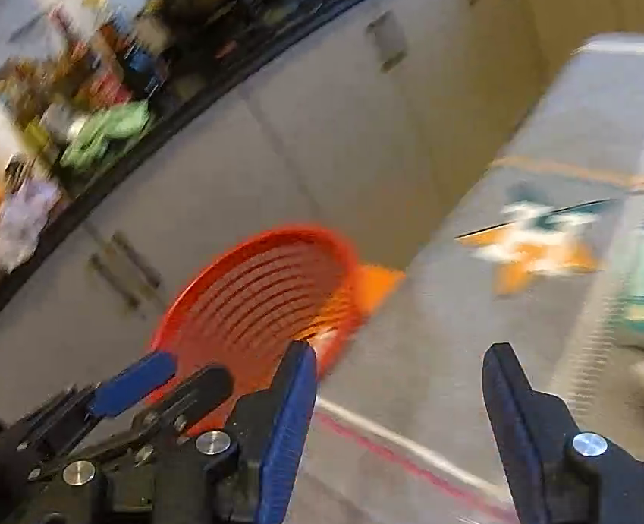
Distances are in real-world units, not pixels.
| dist point (268, 342) to point (12, 164) | 70.8 centimetres |
| distance between point (532, 280) and point (262, 266) | 26.5 centimetres |
| closer: point (50, 435) or point (262, 266) | Point (50, 435) |
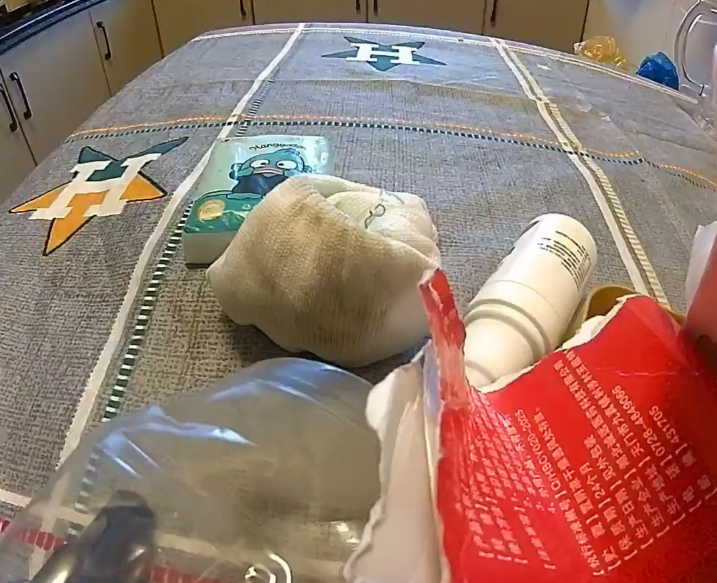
| dist point (533, 12) to point (172, 294) | 151.1 centimetres |
| distance between point (257, 280) and point (259, 464) | 4.8 centimetres |
| closer: point (172, 294) or point (259, 464) | Point (259, 464) |
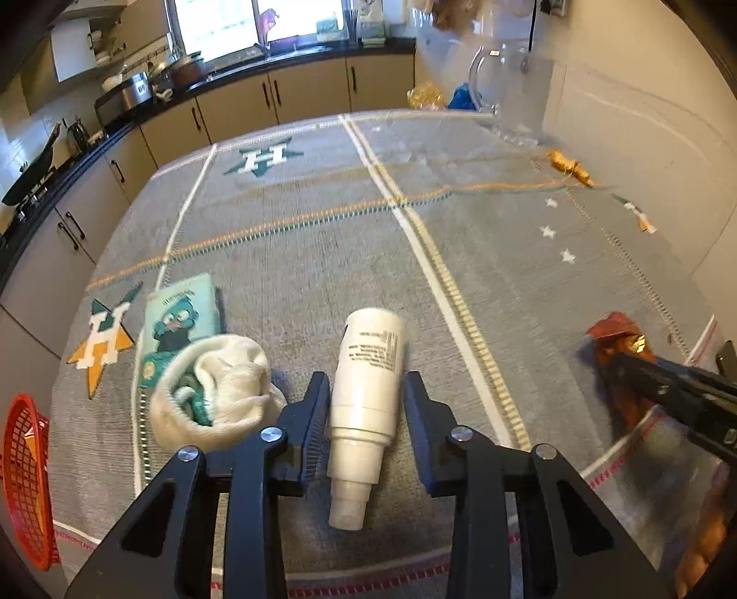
| dist point (311, 271) to point (182, 165) | 35.4 centimetres |
| distance between point (133, 199) and point (552, 326) | 151.2 centimetres |
| closer: point (182, 165) or point (476, 390) | Point (476, 390) |
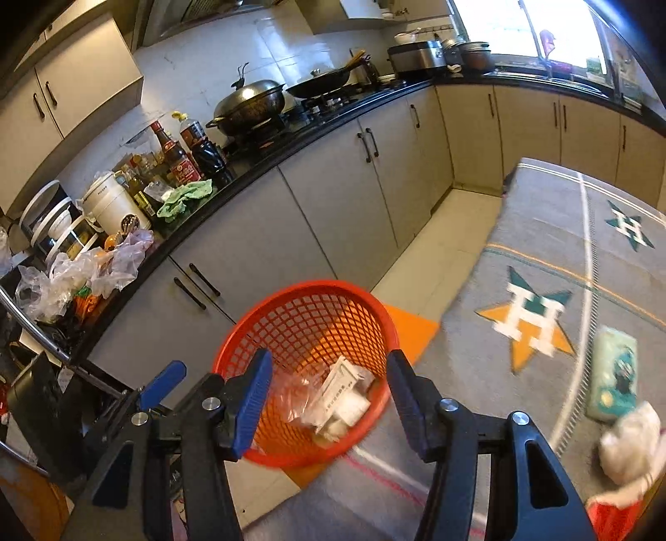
| dist point (494, 371) to point (466, 241) | 122.9 centimetres |
| distance between point (344, 472) and point (126, 341) | 66.6 centimetres |
| closer: point (369, 187) or point (494, 371) | Point (494, 371) |
